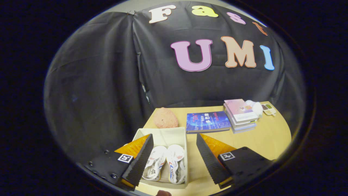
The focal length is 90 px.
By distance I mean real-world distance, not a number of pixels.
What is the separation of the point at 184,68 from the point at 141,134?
62.7 centimetres

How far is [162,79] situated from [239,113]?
0.683 m

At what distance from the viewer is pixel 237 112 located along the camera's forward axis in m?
0.430

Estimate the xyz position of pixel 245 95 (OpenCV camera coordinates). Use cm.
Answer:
(67.0, -6.3, 66.3)

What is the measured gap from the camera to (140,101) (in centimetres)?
81.2

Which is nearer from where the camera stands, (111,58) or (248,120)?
(248,120)

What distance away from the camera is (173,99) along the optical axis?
860 mm

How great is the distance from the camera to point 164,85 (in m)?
0.804

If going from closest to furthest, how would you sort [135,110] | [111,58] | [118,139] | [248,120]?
1. [248,120]
2. [111,58]
3. [118,139]
4. [135,110]

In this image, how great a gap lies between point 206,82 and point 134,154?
74.7cm

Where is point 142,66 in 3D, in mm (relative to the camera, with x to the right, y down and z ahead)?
(-307, -367, 730)

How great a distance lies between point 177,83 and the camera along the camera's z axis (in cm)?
77.1

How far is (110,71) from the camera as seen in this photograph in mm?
515

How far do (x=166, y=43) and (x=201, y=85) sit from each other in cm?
51.7

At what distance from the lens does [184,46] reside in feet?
1.925

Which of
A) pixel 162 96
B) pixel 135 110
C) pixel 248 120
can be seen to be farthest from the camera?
pixel 162 96

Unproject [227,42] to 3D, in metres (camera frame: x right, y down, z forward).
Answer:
(0.414, -0.549, 0.471)

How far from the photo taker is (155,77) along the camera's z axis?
2.531 ft

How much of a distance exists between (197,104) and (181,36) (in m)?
0.729

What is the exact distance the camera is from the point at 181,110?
2.373 feet

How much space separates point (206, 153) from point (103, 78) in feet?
2.402

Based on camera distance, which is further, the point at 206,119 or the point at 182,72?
the point at 182,72

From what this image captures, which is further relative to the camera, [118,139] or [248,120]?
[118,139]
